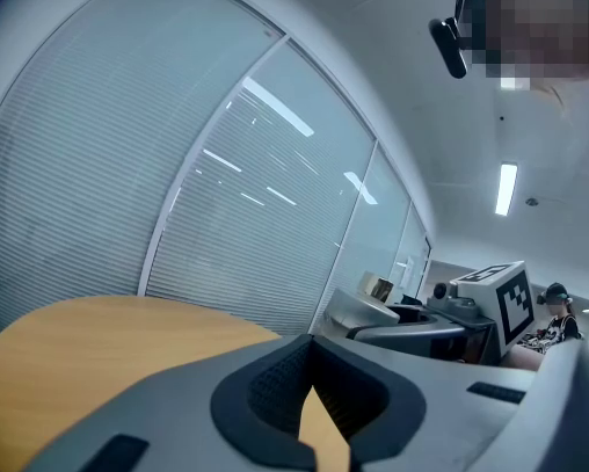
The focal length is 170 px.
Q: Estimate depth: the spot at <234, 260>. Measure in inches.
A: 33.8 in
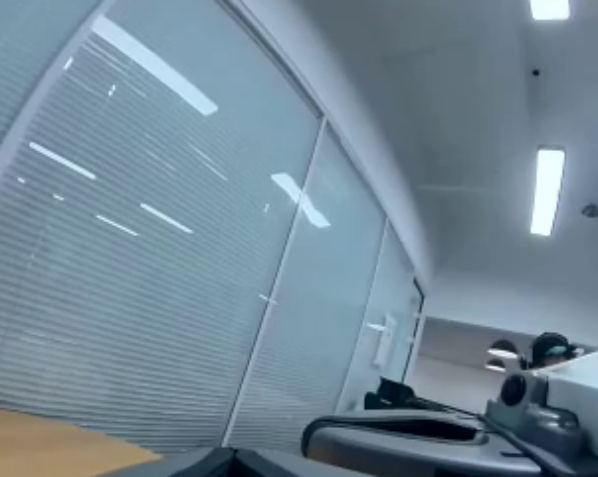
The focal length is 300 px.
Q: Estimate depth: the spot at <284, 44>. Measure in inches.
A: 53.0 in
